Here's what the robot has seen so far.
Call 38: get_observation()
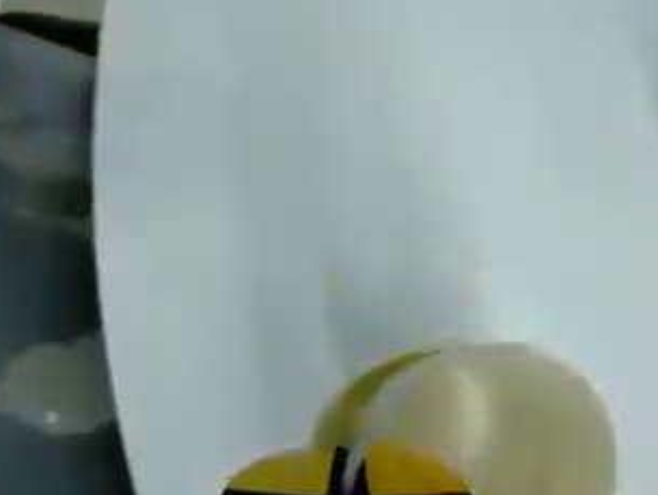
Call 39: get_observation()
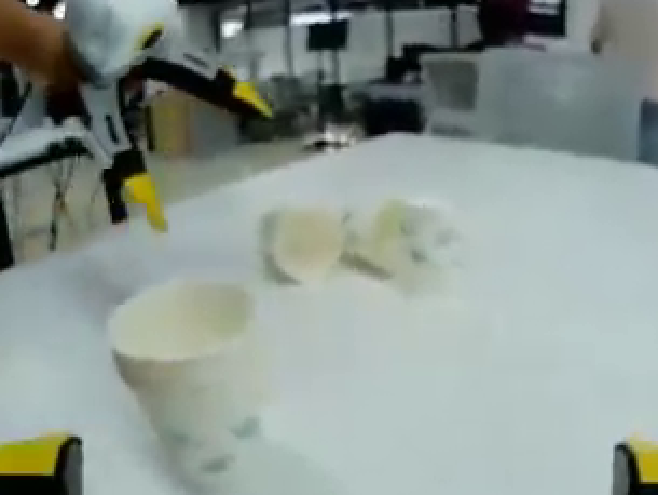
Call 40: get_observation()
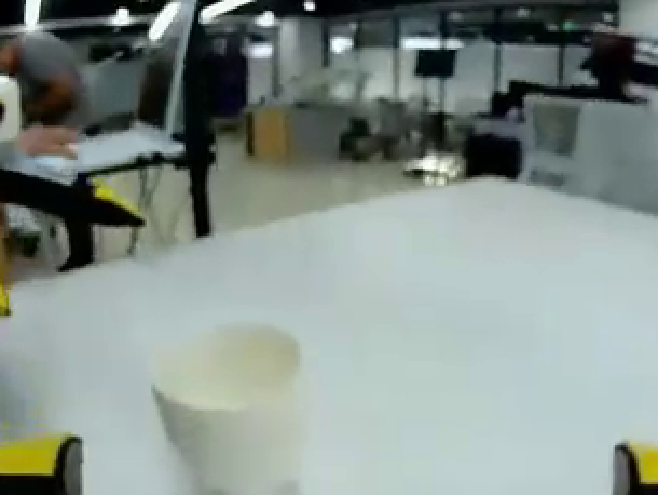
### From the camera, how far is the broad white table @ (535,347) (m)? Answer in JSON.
{"estimate_m": 0.406}

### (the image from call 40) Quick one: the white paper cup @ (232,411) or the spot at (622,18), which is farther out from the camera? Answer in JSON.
{"estimate": "spot at (622,18)"}

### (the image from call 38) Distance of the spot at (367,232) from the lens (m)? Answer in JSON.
{"estimate_m": 0.211}

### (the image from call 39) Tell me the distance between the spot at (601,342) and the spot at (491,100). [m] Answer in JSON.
{"estimate_m": 0.970}

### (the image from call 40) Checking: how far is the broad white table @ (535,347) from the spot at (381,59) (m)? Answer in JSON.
{"estimate_m": 5.764}

